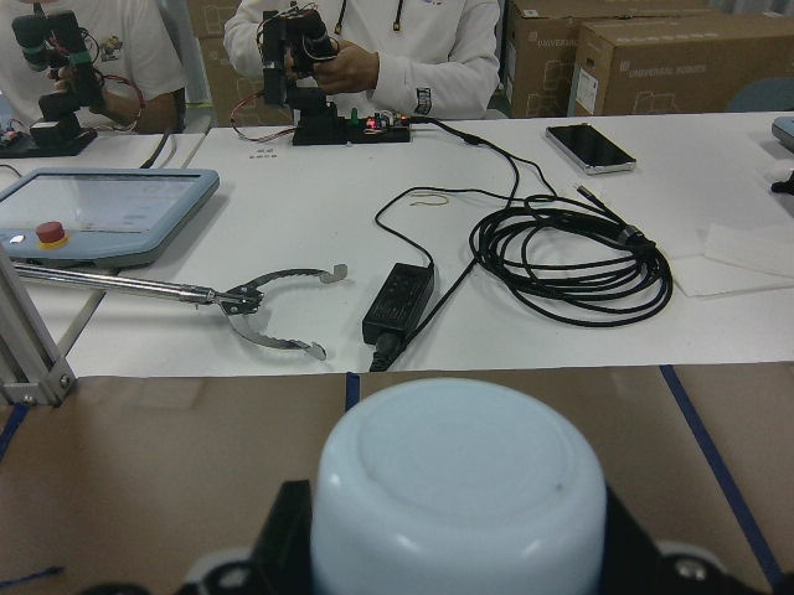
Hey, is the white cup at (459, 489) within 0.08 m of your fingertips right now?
Yes
